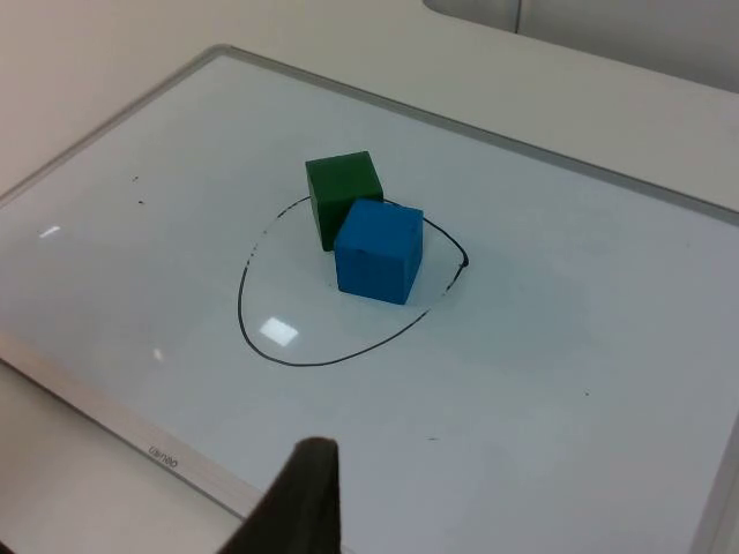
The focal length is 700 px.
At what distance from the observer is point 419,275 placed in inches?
20.20

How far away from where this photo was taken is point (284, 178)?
23.46 inches

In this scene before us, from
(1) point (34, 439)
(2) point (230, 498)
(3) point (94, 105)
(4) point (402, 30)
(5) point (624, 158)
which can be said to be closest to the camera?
(2) point (230, 498)

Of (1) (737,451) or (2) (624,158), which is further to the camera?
(2) (624,158)

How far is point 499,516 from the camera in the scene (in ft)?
1.285

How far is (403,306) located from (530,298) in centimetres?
8.9

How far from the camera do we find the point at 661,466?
0.406 meters

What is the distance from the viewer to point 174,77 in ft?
2.320

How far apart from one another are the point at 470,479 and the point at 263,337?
6.74 inches

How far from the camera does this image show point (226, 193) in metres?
0.589

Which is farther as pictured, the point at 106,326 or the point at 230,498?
the point at 106,326

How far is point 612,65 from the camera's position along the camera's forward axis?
0.672 meters

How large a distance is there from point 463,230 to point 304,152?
16.8cm

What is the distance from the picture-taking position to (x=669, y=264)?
1.657 ft

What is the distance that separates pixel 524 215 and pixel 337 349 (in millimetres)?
188

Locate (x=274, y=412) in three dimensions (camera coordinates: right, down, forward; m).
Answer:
(-0.060, 0.073, 0.445)

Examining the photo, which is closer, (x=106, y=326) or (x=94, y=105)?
(x=106, y=326)

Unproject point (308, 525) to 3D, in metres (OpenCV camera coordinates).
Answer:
(-0.007, 0.029, 0.088)

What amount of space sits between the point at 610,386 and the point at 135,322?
1.065 ft

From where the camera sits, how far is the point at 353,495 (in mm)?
405

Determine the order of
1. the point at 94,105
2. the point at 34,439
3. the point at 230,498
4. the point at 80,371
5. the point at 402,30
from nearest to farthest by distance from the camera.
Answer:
the point at 230,498
the point at 34,439
the point at 80,371
the point at 94,105
the point at 402,30

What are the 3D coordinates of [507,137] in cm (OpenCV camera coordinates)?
(12.0, -13.8, 61.0)

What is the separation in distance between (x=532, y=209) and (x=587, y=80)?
188mm
